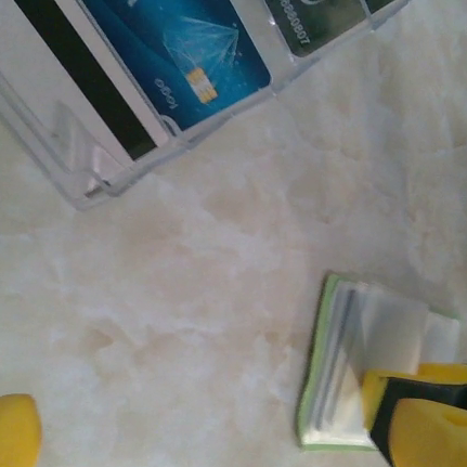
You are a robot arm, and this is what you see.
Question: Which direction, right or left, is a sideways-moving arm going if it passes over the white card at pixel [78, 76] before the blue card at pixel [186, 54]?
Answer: right

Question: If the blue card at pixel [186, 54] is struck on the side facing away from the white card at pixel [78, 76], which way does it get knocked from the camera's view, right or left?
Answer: left

